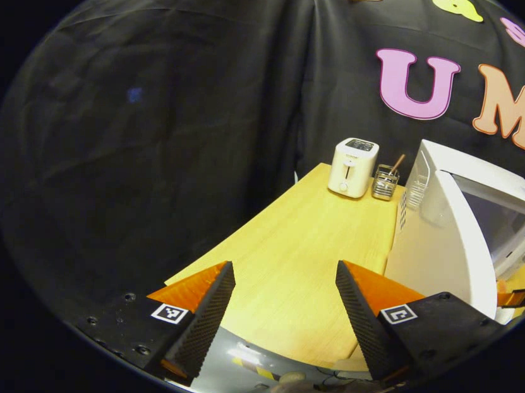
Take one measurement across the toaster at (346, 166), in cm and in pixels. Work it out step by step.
True span ≈ 12.5 cm
Endpoints: (332, 162), (372, 173)
Span in the image = √((372 − 332)² + (173 − 162)²) = 41 px
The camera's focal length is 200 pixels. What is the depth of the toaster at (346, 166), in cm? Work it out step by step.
Distance = focal length × true span ÷ span in the image = 200 × 12.5 ÷ 41 = 61.0 cm
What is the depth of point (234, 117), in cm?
52.8
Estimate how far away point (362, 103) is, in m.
0.703
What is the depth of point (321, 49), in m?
0.680
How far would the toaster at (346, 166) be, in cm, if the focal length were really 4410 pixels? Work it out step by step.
Distance = focal length × true span ÷ span in the image = 4410 × 12.5 ÷ 41 = 1344.5 cm
